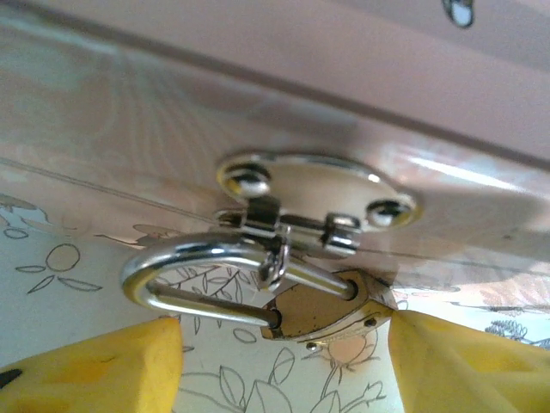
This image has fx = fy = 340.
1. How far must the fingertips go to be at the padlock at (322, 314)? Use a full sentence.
Distance from the claw tips to the padlock at (322, 314) is estimated at 0.5 in.
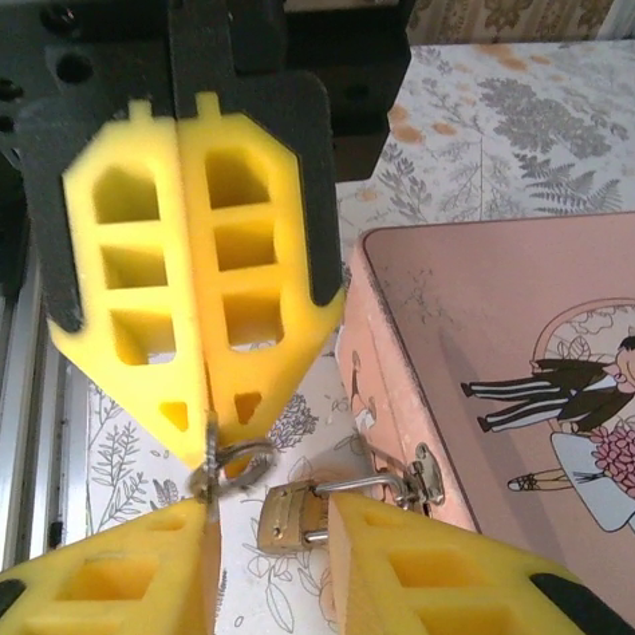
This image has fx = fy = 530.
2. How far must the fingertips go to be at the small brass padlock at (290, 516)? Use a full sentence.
Distance from the claw tips to the small brass padlock at (290, 516) is estimated at 5.6 in.
